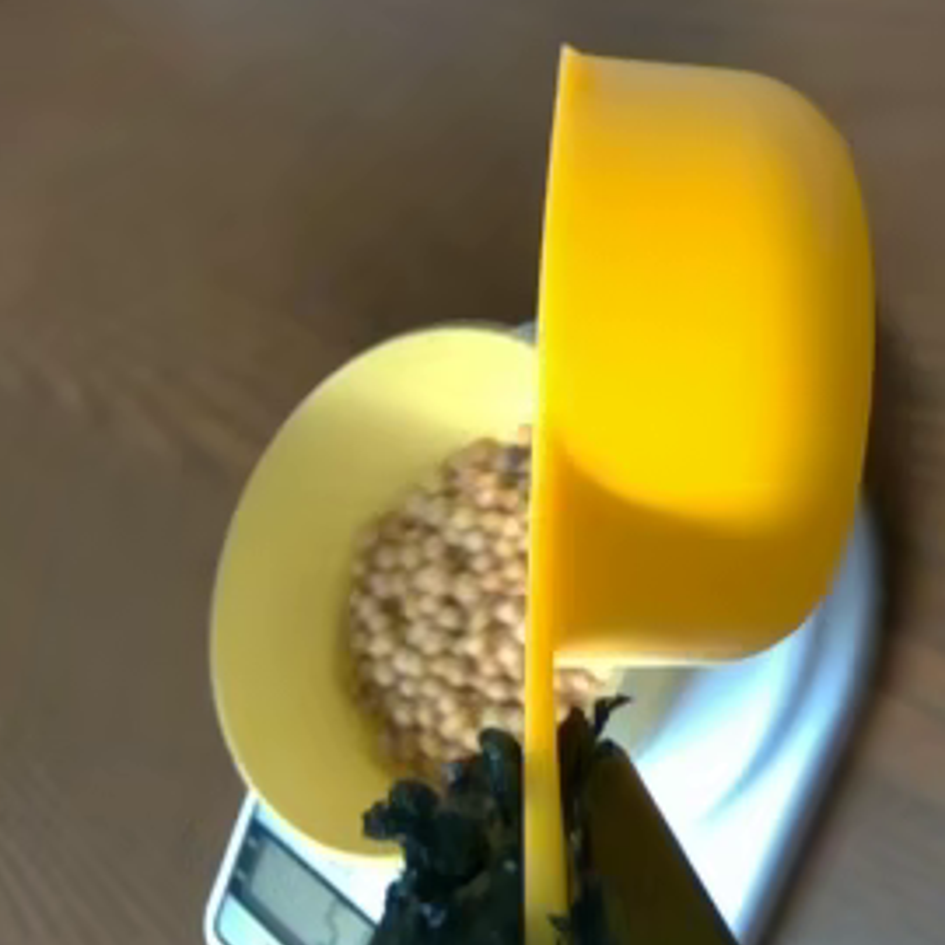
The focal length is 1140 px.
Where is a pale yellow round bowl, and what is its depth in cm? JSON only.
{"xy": [435, 390], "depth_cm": 28.2}
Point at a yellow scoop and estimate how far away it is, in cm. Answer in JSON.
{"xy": [708, 278], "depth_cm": 9.9}
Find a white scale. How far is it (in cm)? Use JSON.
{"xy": [740, 750], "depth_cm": 24.5}
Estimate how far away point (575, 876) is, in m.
0.073
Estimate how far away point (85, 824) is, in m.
0.410
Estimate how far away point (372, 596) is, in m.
0.301
